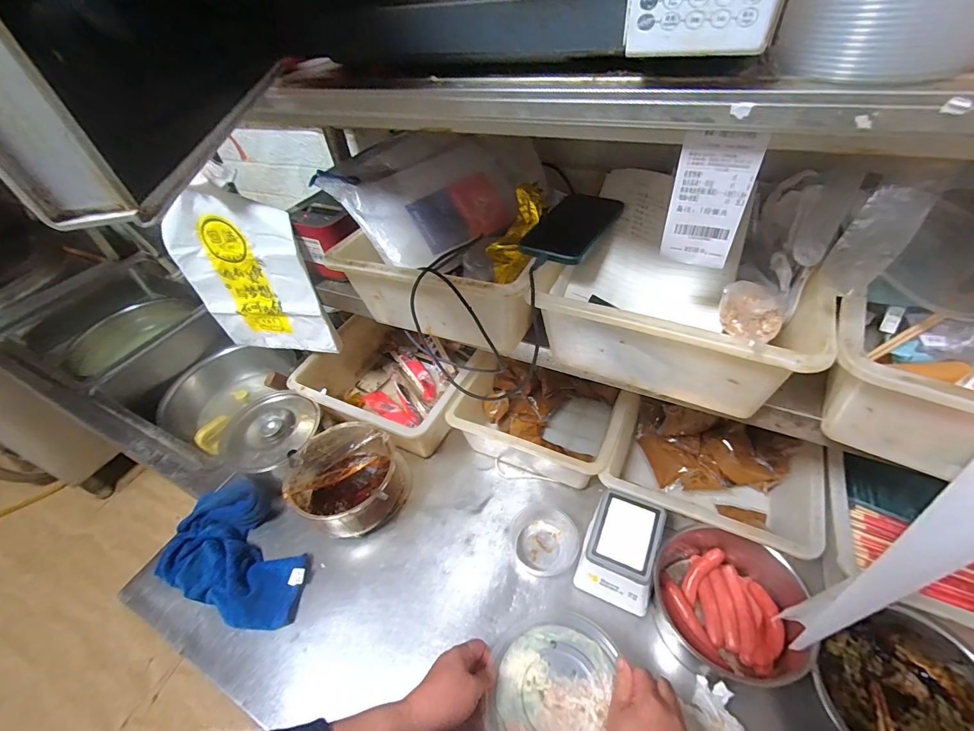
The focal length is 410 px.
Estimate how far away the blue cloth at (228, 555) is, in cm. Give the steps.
Edge pixels: (176, 526), (298, 606)
Real size: about 22.9 cm
Size in the image = sqrt((298 - 176)^2 + (606 - 526)^2) = 146 px
Distance from the camera = focal length * real size / size in the image = 410 * 22.9 / 146 = 64.3 cm
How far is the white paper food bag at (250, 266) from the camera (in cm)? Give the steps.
Edge pixels: (186, 187), (337, 352)
Real size: about 38.3 cm
Size in the image = sqrt((337 - 186)^2 + (352 - 187)^2) = 224 px
Distance from the camera = focal length * real size / size in the image = 410 * 38.3 / 224 = 70.1 cm
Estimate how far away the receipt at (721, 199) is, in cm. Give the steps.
Edge pixels: (728, 131), (694, 265)
Real size: about 11.3 cm
Size in the image = sqrt((728 - 694)^2 + (265 - 131)^2) = 138 px
Distance from the camera = focal length * real size / size in the image = 410 * 11.3 / 138 = 33.6 cm
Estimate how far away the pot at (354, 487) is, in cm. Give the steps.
Edge pixels: (282, 480), (410, 480)
Real size: about 21.7 cm
Size in the image = 410 - 282 = 128 px
Distance from the camera = focal length * real size / size in the image = 410 * 21.7 / 128 = 69.5 cm
